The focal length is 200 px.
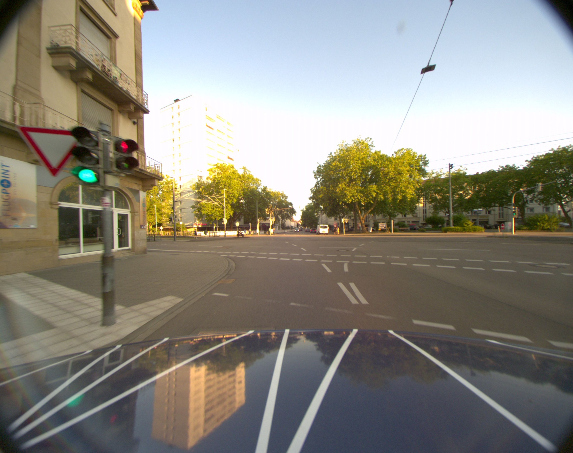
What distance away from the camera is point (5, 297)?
480 cm

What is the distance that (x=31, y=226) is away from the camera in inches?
269

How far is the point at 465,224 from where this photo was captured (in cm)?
3328

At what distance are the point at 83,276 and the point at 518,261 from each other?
638 inches

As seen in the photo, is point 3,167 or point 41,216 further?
point 41,216

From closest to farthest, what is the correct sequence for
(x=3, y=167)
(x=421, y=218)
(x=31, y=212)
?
(x=3, y=167), (x=31, y=212), (x=421, y=218)

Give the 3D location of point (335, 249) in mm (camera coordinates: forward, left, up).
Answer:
(13629, -3273, -1409)

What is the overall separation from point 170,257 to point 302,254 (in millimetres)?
7684

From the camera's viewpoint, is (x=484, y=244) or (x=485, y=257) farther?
(x=484, y=244)

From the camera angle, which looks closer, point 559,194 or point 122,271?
point 122,271

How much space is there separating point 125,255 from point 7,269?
4.73m

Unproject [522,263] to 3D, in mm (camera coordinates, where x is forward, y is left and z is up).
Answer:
(7743, -9031, -1316)

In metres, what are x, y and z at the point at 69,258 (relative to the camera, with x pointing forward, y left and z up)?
(8.17, 8.86, -1.19)

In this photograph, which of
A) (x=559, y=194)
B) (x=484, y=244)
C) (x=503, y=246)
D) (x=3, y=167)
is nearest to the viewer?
(x=3, y=167)

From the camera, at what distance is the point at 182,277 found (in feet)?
23.1

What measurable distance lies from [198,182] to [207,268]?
63.7 m

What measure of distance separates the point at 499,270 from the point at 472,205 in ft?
198

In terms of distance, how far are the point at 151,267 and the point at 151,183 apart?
5.85 metres

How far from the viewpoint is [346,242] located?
18.6m

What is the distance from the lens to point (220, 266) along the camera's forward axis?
28.9 feet

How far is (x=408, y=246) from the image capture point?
14123 millimetres

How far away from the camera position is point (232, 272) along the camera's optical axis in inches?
322

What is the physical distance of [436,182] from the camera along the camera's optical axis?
60427 mm
